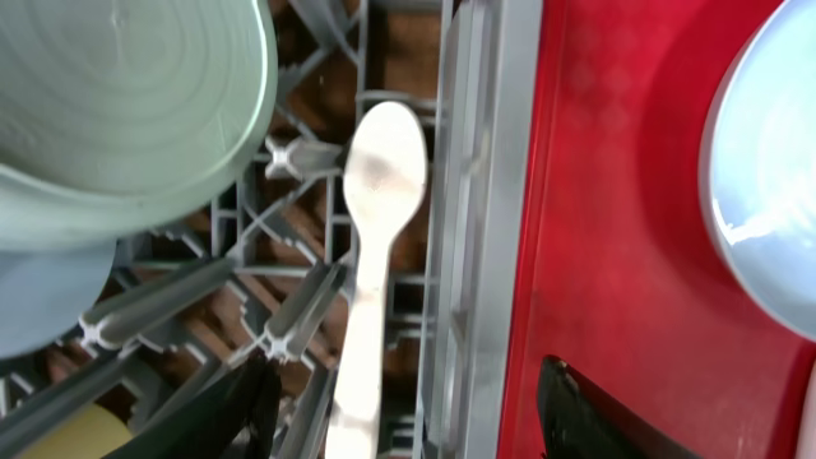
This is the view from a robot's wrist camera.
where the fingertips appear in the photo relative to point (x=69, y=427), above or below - above
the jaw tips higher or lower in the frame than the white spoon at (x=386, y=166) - lower
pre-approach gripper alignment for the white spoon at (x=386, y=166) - left by 8 mm / up by 23 mm
